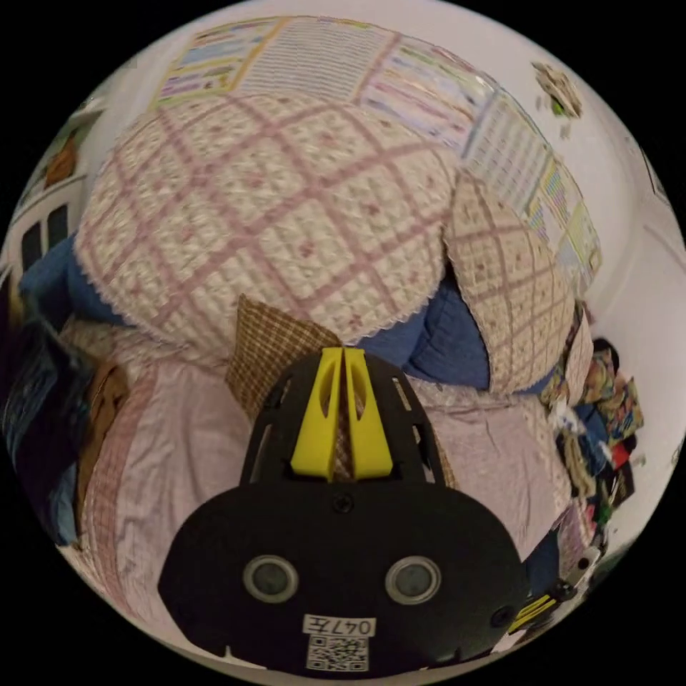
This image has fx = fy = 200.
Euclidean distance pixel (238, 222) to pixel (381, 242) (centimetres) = 35.0
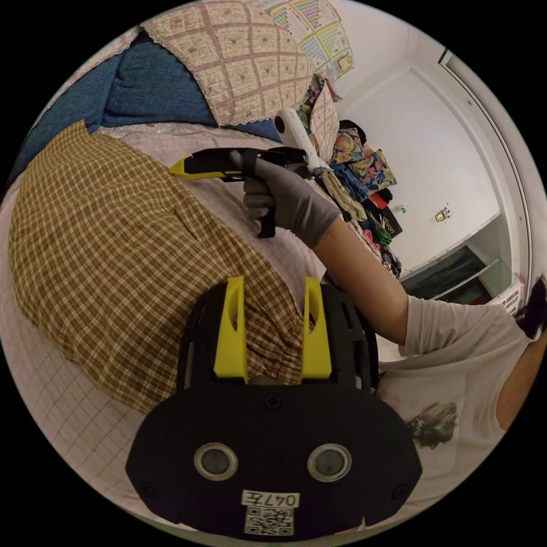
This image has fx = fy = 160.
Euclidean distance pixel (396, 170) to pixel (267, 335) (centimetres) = 327.8
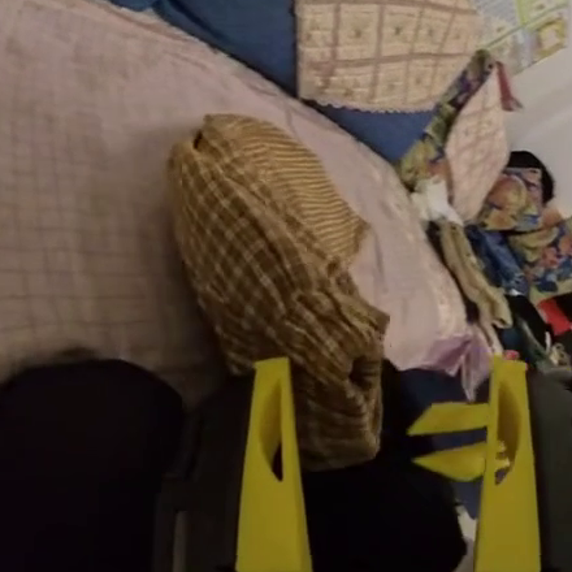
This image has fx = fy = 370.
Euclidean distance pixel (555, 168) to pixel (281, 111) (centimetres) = 295.0
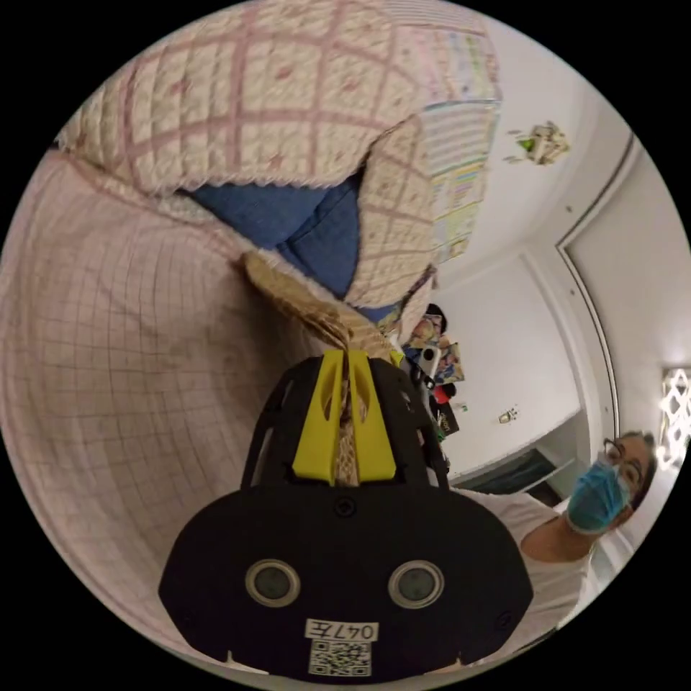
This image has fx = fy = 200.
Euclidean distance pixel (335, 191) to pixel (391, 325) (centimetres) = 150.5
